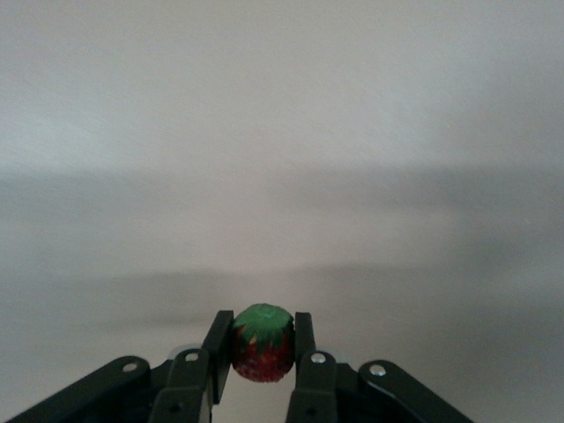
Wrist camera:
sensor-to-surface at 76,349 distance:
23.7 centimetres.
the surface at 290,55 camera distance:
22.2 centimetres.
farther from viewpoint the surface at 498,43 vs the surface at 70,399:
The surface at 498,43.
the surface at 3,144 distance from the surface at 76,349:
14.4 centimetres.
